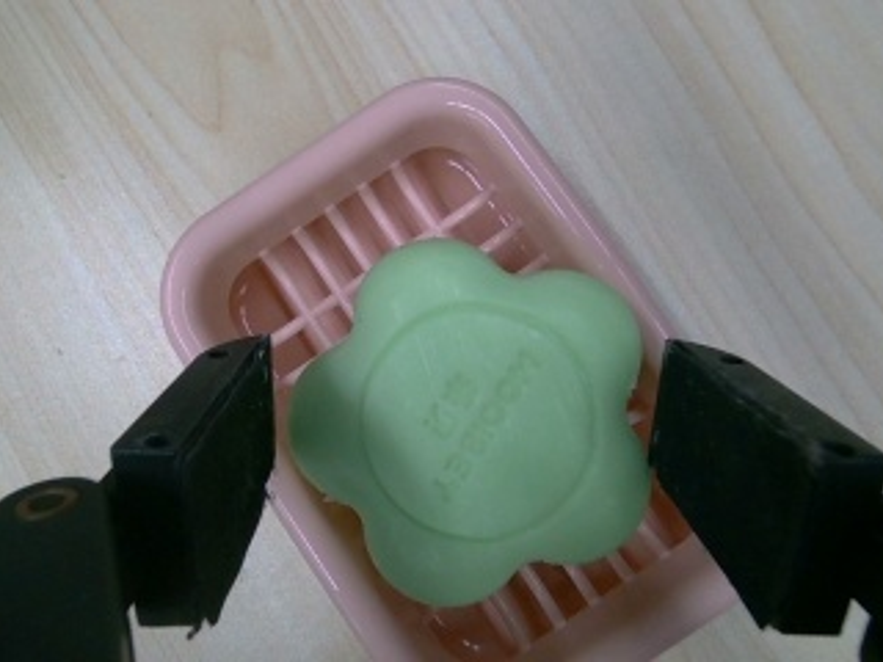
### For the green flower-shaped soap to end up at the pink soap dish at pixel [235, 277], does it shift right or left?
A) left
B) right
A

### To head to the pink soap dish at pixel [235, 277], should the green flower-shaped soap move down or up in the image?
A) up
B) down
A

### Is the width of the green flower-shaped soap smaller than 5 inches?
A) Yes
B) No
A

